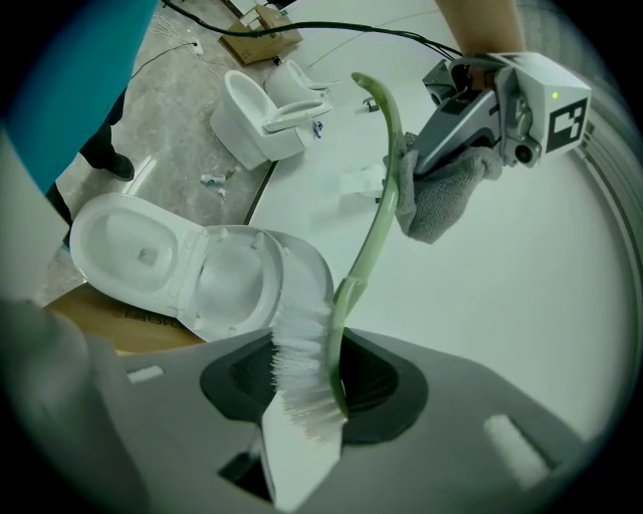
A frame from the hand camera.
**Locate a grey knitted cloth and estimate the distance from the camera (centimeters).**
x=437, y=202, 9.4 centimeters

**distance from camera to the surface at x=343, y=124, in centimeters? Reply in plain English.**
Estimated at 112.7 centimeters.

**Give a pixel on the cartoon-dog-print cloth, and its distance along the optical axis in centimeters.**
I can't spot any cartoon-dog-print cloth.

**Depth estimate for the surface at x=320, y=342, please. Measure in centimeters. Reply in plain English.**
8.7 centimeters, roughly.

